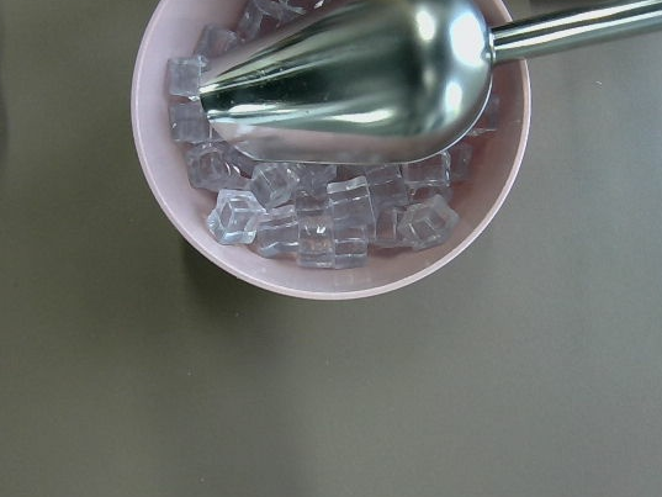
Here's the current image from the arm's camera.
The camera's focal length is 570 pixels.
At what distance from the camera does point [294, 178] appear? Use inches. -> ~12.5in
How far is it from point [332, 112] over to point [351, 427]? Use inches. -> ~8.0in
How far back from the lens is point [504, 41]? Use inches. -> ~10.5in
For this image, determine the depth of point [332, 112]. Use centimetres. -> ~28.2cm
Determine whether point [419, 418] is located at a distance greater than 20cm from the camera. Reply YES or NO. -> YES
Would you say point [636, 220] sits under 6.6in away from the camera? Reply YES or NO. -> NO
